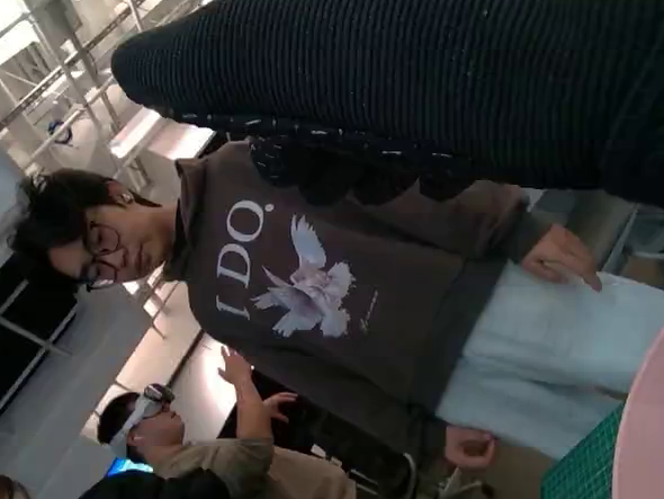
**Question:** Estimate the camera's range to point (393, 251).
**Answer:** 0.687 m

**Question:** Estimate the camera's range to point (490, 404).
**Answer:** 0.725 m

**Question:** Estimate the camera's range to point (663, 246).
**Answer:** 1.809 m

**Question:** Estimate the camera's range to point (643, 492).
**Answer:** 0.203 m

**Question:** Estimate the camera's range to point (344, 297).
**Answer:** 0.726 m

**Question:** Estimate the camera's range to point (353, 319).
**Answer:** 0.724 m

